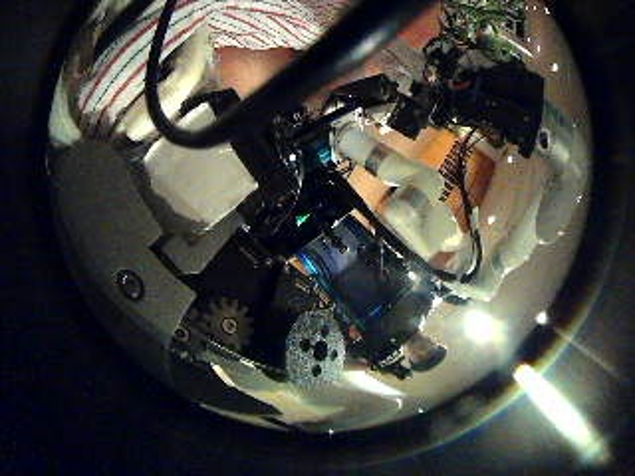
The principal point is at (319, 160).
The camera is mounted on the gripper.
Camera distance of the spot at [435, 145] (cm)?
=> 463.5 cm
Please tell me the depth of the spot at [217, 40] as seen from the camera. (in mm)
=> 129 mm
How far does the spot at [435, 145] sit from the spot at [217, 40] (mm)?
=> 6291 mm
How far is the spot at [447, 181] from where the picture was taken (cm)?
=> 431.4 cm
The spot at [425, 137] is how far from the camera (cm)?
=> 418.0 cm
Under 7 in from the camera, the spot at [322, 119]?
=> nope
